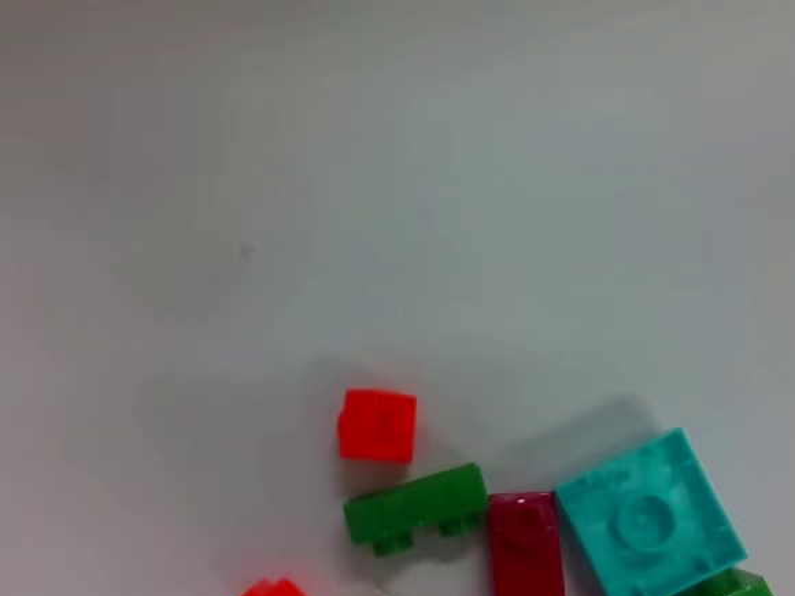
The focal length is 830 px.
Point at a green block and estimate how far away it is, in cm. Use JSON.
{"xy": [414, 506], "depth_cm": 18.3}
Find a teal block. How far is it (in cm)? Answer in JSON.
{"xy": [647, 521], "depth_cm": 18.7}
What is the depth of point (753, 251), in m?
0.205
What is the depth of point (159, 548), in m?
0.196
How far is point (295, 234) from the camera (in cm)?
20.6
